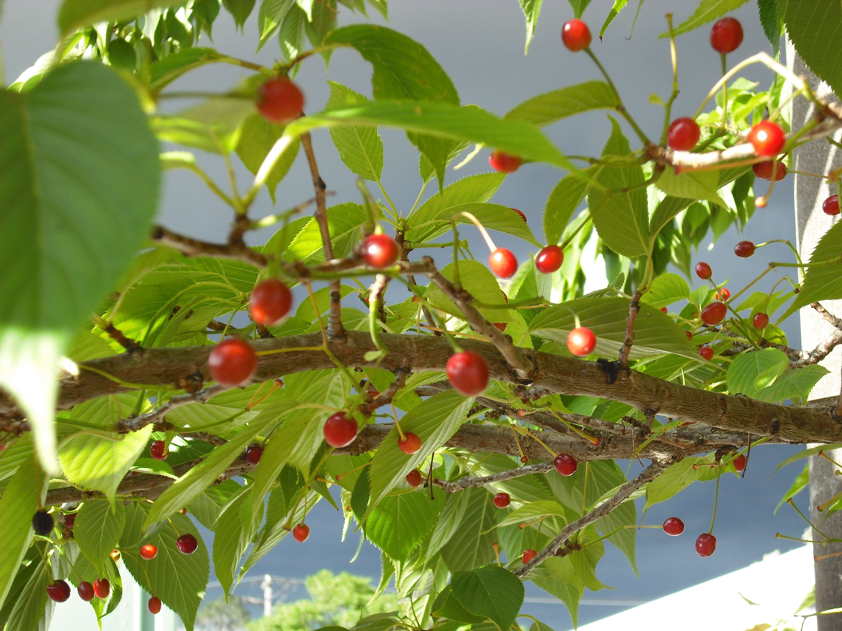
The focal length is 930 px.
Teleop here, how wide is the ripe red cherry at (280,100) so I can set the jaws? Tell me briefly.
I'd say 0.5 inches.
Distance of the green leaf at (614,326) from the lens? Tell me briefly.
Maybe 15.2 inches.
